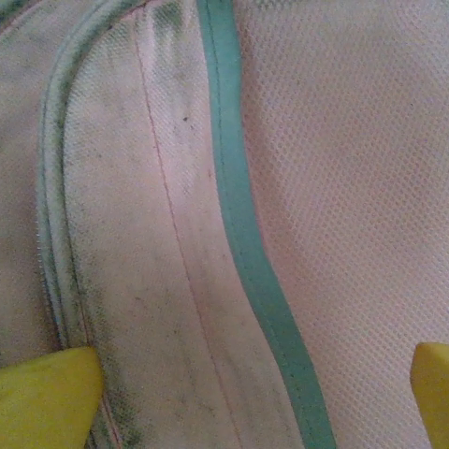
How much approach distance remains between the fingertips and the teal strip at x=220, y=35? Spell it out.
Four centimetres.
